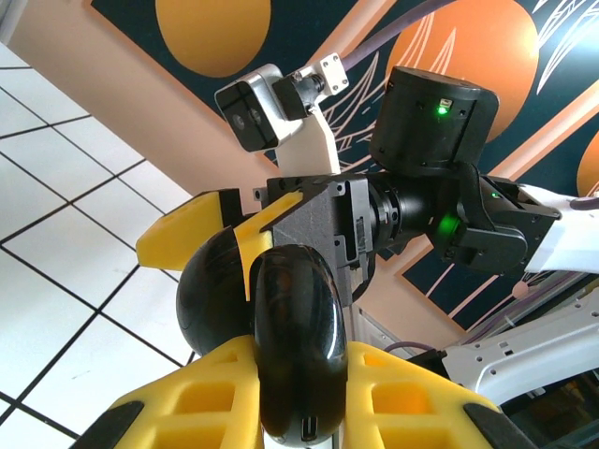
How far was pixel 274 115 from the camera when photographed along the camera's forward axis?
7.87 inches

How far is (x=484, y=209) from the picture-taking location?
0.251m

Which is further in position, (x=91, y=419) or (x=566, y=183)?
(x=566, y=183)

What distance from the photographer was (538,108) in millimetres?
583

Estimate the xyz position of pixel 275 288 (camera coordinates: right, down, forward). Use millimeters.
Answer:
(-5, 13, 78)

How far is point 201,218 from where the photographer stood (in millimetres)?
232

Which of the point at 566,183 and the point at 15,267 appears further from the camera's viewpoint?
the point at 566,183

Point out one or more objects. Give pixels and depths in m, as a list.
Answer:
- black case (290,308): 0.074 m

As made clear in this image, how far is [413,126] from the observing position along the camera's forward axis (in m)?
0.227

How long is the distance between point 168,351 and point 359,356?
0.327 metres

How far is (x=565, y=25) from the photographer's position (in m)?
0.537

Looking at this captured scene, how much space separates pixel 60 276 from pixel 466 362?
1.360 ft

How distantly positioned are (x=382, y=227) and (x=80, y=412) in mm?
257

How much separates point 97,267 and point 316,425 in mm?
364

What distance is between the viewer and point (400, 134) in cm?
23.3

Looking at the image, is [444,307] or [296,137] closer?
[296,137]

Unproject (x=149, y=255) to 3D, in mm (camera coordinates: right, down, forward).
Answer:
(-85, 17, 212)

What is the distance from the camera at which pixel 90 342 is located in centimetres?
31.3
